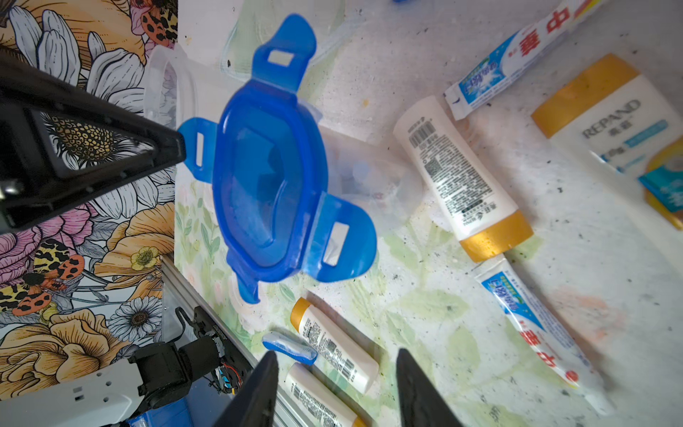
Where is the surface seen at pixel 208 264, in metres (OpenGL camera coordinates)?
(-0.249, -0.076, -0.471)

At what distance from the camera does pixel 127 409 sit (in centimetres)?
31.7

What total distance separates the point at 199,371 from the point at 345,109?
0.46m

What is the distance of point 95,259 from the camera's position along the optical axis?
1.724 feet

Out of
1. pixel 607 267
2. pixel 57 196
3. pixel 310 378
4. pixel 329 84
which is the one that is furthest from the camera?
pixel 310 378

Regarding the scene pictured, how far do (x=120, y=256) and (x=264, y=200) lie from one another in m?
0.65

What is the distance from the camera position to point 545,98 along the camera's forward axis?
0.16 metres

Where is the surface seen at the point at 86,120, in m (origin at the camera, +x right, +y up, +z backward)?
(-0.121, 0.047, -0.116)

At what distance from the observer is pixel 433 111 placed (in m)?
0.18

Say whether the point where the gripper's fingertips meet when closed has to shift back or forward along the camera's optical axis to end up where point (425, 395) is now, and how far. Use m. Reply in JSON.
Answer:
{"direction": "back", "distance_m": 0.026}

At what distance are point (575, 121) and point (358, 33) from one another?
0.19 meters

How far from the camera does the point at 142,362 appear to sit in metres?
0.36

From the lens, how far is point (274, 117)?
10.0 centimetres

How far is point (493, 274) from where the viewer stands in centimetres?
17.7

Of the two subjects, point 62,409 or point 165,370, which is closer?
point 62,409

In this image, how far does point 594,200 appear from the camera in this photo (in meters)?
0.15

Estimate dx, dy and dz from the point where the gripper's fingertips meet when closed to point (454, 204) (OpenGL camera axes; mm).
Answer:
(87, 63, -80)

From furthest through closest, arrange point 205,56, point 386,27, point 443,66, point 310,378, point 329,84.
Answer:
point 205,56 > point 310,378 > point 329,84 > point 386,27 > point 443,66

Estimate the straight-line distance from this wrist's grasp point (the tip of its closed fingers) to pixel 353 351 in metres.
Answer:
0.18

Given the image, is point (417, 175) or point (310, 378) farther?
point (310, 378)

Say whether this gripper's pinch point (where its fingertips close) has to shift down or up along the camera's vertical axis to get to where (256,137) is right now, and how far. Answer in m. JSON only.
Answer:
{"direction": "up", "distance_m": 0.087}

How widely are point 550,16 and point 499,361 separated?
221mm

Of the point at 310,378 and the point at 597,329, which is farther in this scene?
the point at 310,378

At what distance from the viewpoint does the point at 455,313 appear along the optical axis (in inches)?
8.13

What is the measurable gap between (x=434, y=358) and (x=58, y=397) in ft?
1.41

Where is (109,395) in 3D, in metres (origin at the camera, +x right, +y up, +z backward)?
(-0.290, -0.207, -0.307)

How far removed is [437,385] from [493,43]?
26.7cm
